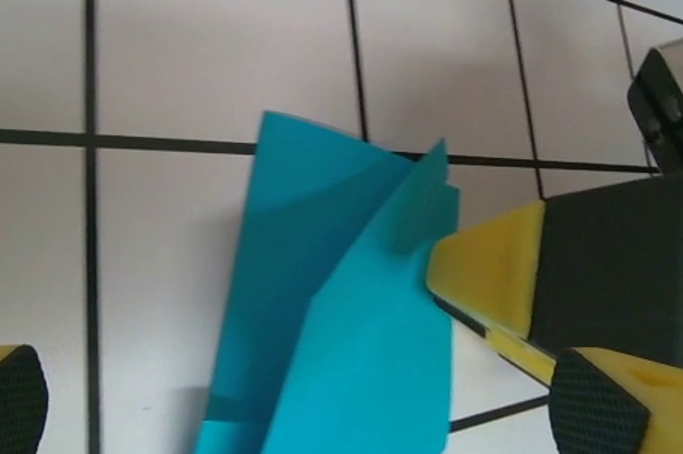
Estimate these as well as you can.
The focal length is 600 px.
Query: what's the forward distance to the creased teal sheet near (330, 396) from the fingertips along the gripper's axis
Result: About 2.4 in along the axis.
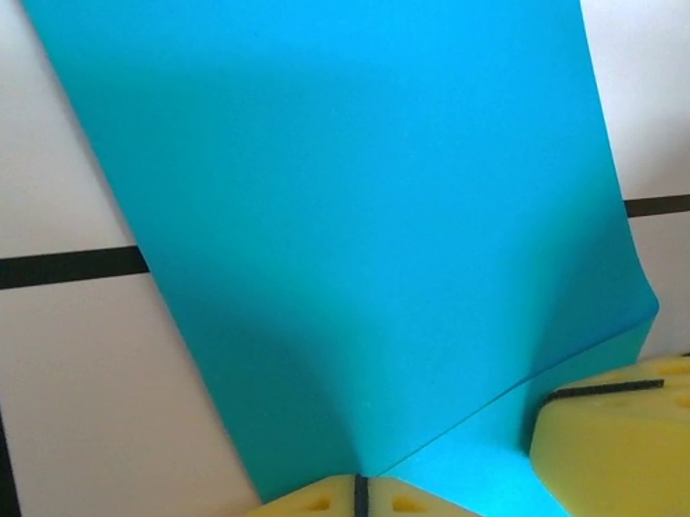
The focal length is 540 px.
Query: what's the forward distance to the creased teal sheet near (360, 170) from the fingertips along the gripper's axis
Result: About 0.8 in along the axis.
